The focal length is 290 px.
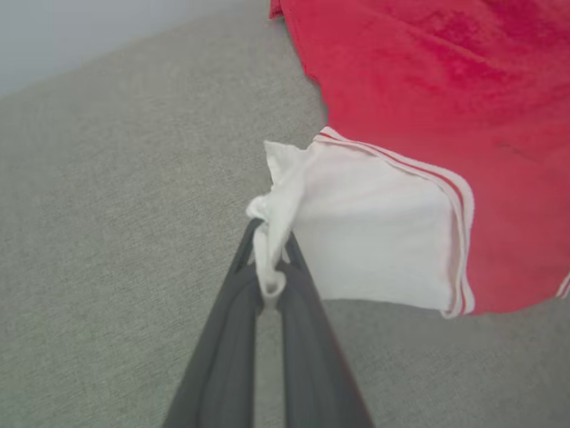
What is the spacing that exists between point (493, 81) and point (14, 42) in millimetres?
610

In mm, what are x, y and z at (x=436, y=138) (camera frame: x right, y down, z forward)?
(117, -59, 222)

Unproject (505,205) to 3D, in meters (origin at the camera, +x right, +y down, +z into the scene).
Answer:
(0.151, -0.006, 0.197)

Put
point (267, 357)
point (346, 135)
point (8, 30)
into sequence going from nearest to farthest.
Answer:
point (267, 357)
point (346, 135)
point (8, 30)

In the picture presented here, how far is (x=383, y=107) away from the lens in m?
0.24

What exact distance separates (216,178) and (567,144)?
0.27 metres

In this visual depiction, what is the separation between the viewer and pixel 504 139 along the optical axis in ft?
0.71

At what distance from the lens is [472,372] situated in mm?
181

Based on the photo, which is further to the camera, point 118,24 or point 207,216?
point 118,24

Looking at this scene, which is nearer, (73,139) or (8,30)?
(73,139)

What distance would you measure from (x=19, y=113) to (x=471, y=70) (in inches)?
17.22

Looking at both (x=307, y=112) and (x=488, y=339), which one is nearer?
(x=488, y=339)

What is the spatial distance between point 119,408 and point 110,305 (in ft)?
0.21

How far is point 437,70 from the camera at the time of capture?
24.8 cm

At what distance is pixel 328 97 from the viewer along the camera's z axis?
9.68 inches

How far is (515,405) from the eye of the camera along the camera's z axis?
17.7 cm

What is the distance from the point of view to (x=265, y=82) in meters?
0.26

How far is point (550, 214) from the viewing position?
19.5cm

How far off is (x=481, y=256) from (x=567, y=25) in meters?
0.26

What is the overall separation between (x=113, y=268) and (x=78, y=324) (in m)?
0.04

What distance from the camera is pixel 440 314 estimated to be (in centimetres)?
19.0

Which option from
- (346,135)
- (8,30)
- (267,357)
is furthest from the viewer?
(8,30)

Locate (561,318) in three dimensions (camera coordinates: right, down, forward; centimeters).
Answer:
(18.5, 7.0, 19.0)
